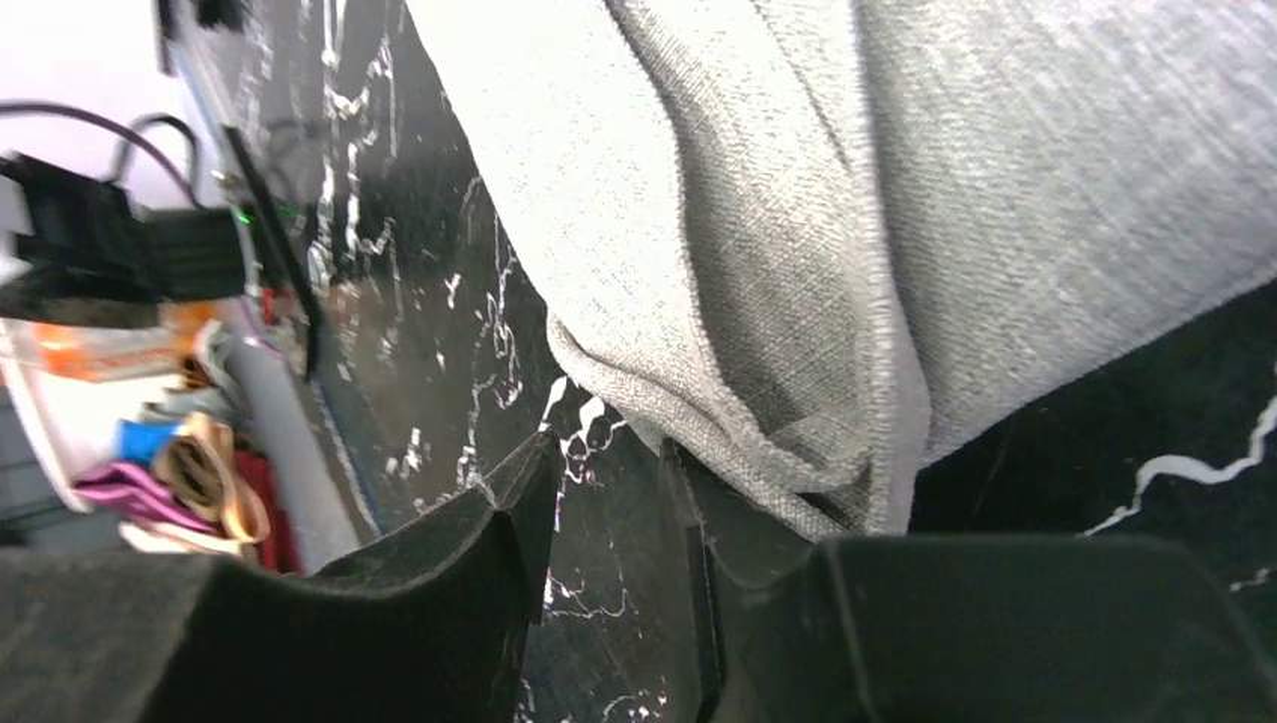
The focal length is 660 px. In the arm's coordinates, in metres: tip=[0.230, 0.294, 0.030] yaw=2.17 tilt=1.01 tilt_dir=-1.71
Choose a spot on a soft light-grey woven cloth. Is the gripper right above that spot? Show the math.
Soft light-grey woven cloth: at (871, 207)
Spot straight below the gripper: (634, 436)
Error right in the image ≈ 0.057 m
Error up in the image ≈ 0.054 m
Image right, in the arm's axes = (cos(yaw), sin(yaw)) = (cos(2.17), sin(2.17)) = (-0.564, 0.826)
Image up, in the arm's axes = (-sin(yaw), cos(yaw)) = (-0.826, -0.564)
Move = error right × image right + error up × image up = 0.057 × (-0.564, 0.826) + 0.054 × (-0.826, -0.564) = (-0.077, 0.017) m
Target = tip + move = (0.230, 0.294) + (-0.077, 0.017) = (0.153, 0.311) m
Distance to move = √((-0.077)² + 0.017²) = 0.079 m
Lined up (within 0.02 m)? 0.079 ≥ 0.02, so no
